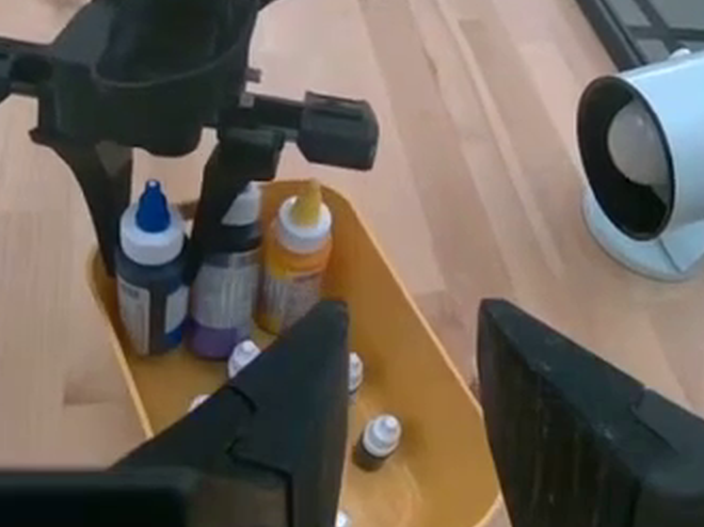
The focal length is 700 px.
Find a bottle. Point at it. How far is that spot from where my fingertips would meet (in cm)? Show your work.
Where the fingertips would meet: at (421, 340), depth ≈ 10.9 cm
Bottle: at (150, 259), depth ≈ 31.1 cm
Ahead = object depth - fingertip depth = 31.1 - 10.9 = 20.2 cm
Right of the fingertips ≈ -10.1 cm
Down from the fingertips ≈ -0.2 cm
Distance = sqrt(ahead^2 + right^2 + down^2) = sqrt(20.2^2 + (-10.1)^2 + (-0.2)^2) = 22.6 cm
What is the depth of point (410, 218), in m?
0.493
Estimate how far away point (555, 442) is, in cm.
7.8
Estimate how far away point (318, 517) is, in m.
0.073
